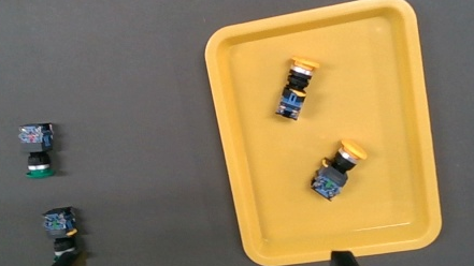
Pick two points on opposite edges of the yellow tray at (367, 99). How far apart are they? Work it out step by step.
Physical size: about 26.3 cm
Edge pixels: (225, 153), (428, 117)
Apparent size = sqrt((428 - 225)^2 + (153 - 117)^2) = 206 px
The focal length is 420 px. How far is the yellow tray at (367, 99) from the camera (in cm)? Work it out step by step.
Distance = focal length * physical size / apparent size = 420 * 26.3 / 206 = 53.6 cm
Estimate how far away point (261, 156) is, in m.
0.580
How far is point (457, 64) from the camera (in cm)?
52.9
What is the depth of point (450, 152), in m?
0.548
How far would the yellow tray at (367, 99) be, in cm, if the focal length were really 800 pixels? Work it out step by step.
Distance = focal length * physical size / apparent size = 800 * 26.3 / 206 = 102.1 cm
